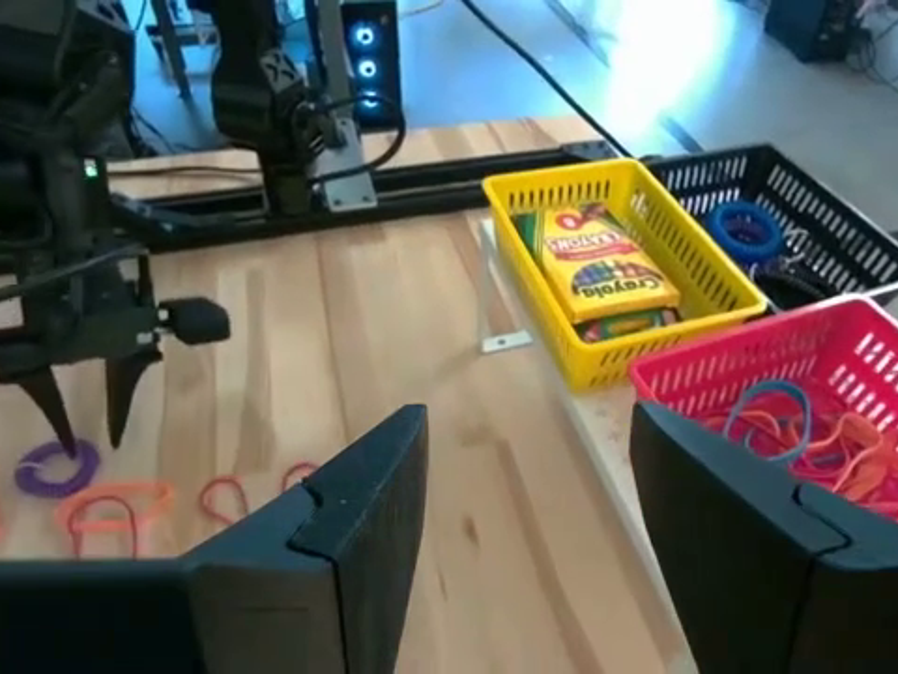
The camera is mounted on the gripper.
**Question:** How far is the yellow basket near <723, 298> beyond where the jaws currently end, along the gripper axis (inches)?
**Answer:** Roughly 9.2in.

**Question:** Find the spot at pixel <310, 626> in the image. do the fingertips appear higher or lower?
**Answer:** In the image, the fingertips appear higher than the spot at pixel <310, 626>.

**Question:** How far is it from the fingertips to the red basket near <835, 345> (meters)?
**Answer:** Looks like 0.294m.

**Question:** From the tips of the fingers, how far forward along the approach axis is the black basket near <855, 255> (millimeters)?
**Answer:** The black basket near <855, 255> is 283mm ahead.

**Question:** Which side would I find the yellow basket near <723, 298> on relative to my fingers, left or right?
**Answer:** right

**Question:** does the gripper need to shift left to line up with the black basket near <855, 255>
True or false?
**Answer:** False

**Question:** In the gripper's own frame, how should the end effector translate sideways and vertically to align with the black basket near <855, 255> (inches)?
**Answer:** Move the gripper 8.8in to the right and 1.3in down.

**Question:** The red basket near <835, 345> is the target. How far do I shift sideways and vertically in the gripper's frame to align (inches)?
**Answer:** Aligning the claw with the red basket near <835, 345> in the gripper frame takes 7.2in to the right and 2.7in down.

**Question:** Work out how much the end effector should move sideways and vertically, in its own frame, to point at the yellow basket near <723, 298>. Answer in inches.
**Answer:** You'd move 4.8in to the right and 1.8in down.

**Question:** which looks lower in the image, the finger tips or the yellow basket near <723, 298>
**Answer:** In the image, the finger tips appear lower than the yellow basket near <723, 298>.

